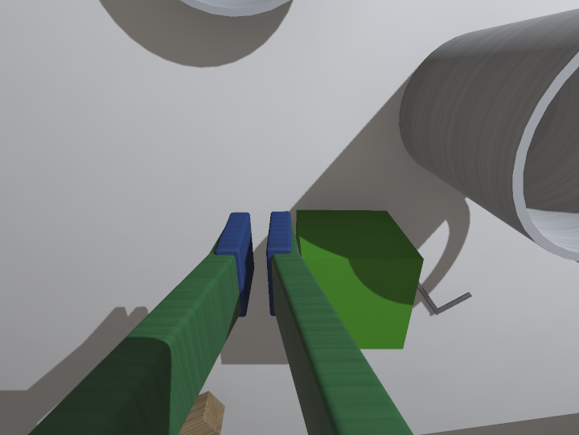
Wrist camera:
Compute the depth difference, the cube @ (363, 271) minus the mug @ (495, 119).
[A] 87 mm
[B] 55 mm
B

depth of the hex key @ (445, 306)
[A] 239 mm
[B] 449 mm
A

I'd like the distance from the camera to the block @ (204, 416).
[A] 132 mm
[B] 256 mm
B

